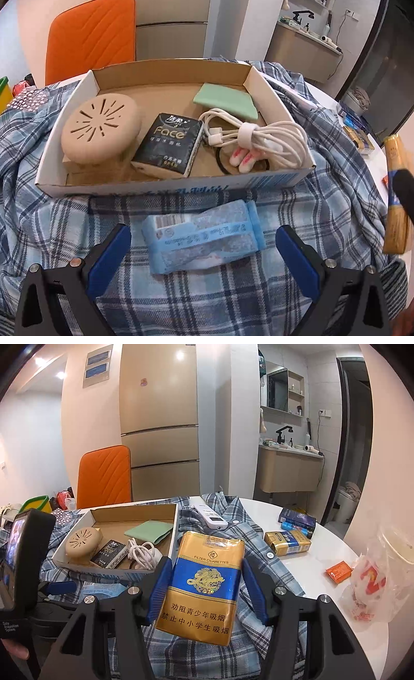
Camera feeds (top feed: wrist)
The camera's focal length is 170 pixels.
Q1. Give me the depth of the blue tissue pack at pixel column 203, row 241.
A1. 9.9 centimeters

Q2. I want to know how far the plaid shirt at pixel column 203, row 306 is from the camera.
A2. 9.7 centimeters

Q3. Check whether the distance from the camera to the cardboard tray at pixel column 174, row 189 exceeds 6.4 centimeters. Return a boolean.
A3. True

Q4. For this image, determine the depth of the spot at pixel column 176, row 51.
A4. 80.6 centimeters

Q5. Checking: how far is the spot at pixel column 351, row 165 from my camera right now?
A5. 18.0 centimeters

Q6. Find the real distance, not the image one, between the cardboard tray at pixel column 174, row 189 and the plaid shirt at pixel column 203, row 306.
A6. 9.1 centimeters

